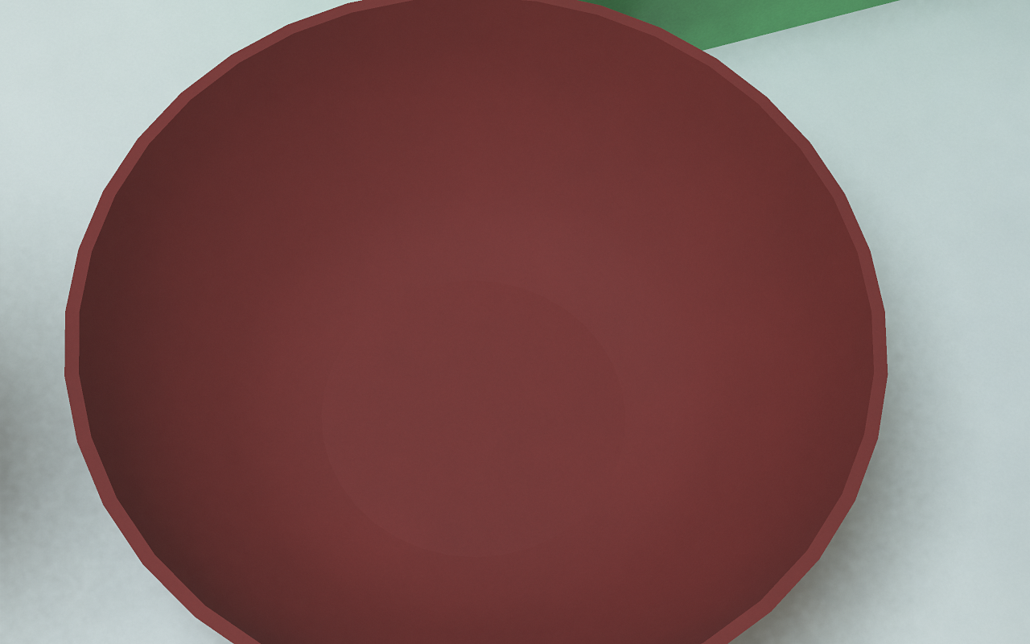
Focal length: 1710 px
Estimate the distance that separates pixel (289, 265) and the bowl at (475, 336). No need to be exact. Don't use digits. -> five centimetres
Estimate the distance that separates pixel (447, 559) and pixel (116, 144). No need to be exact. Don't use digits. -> fifteen centimetres
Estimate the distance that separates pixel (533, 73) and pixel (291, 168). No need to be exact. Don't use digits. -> six centimetres
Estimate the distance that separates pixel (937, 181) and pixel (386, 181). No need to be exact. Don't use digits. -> fifteen centimetres
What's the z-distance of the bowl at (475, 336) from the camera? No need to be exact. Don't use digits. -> forty-three centimetres
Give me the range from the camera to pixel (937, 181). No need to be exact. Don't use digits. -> forty-six centimetres
